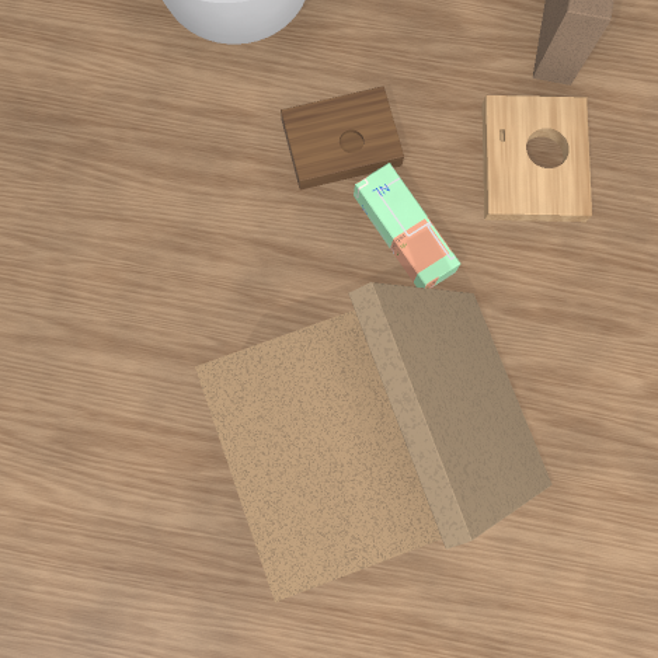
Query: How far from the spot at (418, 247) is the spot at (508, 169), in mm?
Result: 86
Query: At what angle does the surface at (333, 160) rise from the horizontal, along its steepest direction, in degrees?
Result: 0
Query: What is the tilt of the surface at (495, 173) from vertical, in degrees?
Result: 89
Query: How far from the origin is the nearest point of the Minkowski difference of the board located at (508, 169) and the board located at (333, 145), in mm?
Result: 56
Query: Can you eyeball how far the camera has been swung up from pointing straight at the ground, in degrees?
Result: 11
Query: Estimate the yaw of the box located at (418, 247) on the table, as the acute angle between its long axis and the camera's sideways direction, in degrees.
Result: 57
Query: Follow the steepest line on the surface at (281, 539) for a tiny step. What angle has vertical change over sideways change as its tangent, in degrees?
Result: 0
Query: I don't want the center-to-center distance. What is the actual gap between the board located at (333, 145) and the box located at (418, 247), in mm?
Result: 4
